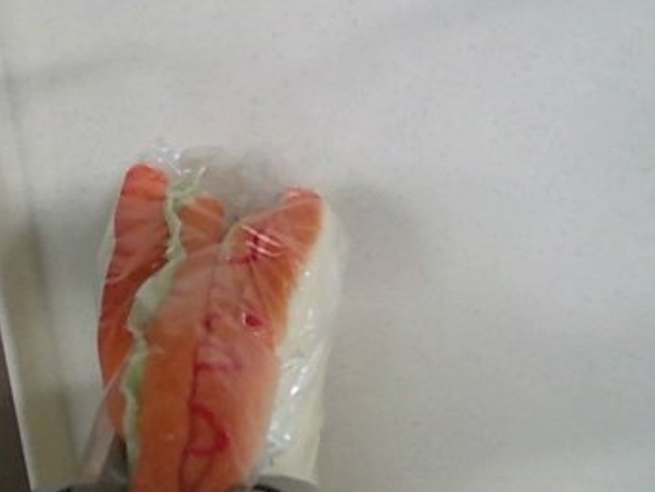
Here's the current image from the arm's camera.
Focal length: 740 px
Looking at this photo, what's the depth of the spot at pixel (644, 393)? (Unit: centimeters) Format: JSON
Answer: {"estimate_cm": 22.7}
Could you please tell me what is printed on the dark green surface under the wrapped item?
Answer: The surface is actually a pale whitish grey rather than dark green, and it looks plain.
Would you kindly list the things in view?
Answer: A plastic-wrapped sandwich, a pale surface and parts of the gripper
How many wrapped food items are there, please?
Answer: Just one
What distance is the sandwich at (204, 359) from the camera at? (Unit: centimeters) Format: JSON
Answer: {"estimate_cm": 14.0}
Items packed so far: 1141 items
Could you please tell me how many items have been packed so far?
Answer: So far, 1141 items have been packed.
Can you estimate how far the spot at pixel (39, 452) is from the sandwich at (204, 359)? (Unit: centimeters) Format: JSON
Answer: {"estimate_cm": 11.4}
